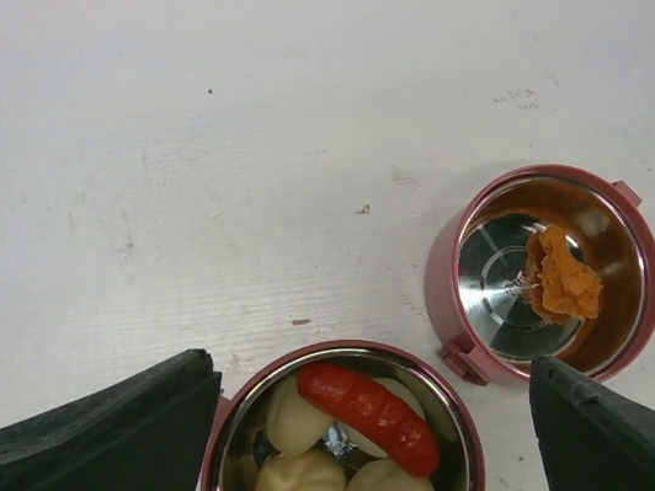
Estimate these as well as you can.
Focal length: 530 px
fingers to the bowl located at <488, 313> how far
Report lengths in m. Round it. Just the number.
0.25

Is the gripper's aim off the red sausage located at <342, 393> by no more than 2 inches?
no

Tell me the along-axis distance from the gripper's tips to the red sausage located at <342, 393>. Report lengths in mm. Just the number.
60

